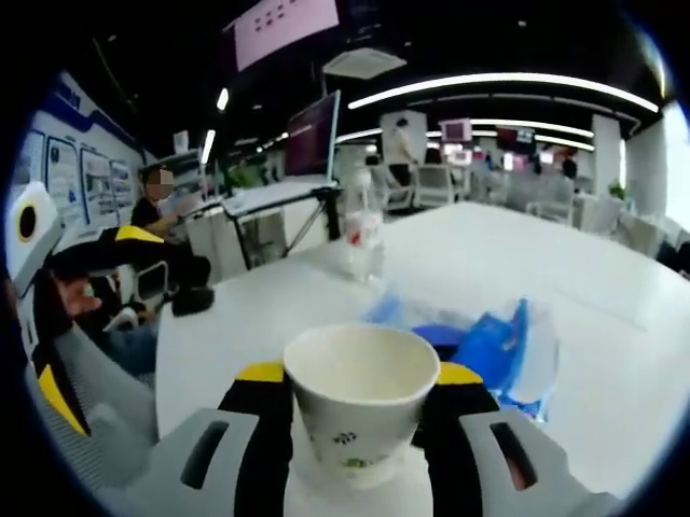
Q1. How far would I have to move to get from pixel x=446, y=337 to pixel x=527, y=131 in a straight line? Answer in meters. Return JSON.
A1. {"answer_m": 3.463}

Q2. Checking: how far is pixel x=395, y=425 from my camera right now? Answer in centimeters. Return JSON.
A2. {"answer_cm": 7.1}

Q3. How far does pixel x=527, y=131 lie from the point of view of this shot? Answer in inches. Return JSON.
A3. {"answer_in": 81.9}

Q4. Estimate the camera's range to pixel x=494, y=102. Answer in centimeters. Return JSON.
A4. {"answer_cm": 383.2}

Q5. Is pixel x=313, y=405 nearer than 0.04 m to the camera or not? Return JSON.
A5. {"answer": false}

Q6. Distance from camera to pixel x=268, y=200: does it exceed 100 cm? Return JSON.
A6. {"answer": false}

